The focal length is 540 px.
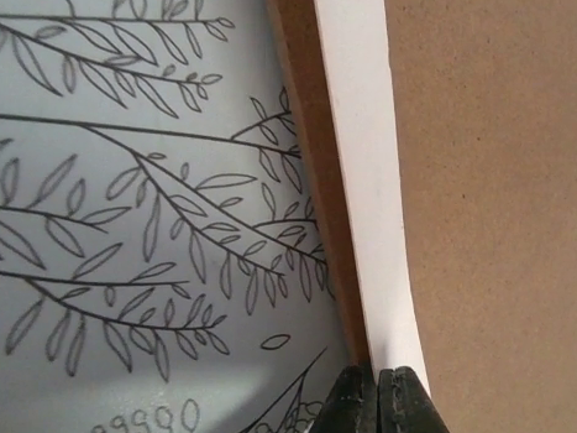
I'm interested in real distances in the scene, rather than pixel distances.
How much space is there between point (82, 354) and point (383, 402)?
0.142 feet

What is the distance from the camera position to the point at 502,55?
11.6 centimetres

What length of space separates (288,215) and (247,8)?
0.033m

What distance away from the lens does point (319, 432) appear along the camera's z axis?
0.068 meters

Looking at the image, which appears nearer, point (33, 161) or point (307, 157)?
point (33, 161)

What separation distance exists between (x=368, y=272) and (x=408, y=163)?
2.2 cm

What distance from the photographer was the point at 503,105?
0.392 ft

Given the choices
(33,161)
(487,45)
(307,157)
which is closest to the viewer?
(33,161)

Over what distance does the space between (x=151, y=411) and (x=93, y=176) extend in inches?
1.34

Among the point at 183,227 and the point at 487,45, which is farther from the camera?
the point at 487,45

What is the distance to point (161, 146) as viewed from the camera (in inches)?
2.96

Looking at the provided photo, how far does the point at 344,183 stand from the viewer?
92 millimetres

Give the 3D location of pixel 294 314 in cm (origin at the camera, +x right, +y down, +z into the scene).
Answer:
(0.1, 1.7, 9.3)

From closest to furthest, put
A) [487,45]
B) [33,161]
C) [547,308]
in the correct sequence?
[33,161]
[487,45]
[547,308]

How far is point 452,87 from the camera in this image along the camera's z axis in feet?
0.351

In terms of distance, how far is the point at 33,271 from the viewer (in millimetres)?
68

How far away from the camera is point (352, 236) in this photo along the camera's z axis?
0.095 meters

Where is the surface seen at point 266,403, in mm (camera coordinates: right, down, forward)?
(-3, 31, 92)

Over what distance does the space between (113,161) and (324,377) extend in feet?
0.177

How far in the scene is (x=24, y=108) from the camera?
6.5cm

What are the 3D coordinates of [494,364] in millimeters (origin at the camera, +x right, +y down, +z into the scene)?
(52, 38, 131)

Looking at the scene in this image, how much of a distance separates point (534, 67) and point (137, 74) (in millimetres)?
99

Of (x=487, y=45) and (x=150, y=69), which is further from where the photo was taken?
(x=487, y=45)
